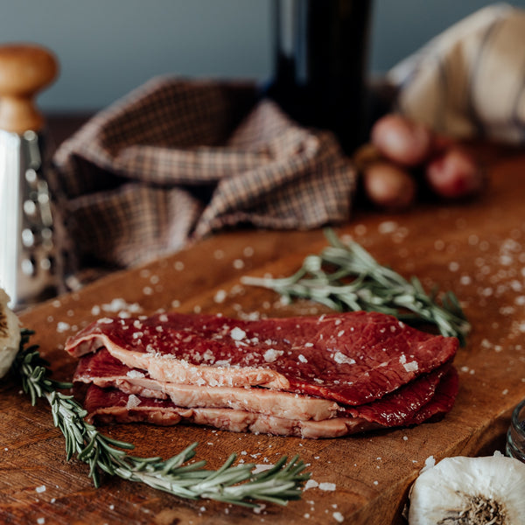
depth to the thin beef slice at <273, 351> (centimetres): 50.6
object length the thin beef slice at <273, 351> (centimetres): 18.2
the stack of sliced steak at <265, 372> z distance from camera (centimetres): 47.9
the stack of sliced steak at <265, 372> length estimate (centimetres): 17.6
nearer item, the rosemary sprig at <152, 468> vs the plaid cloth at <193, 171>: rosemary sprig
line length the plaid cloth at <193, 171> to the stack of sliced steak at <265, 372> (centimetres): 27.5
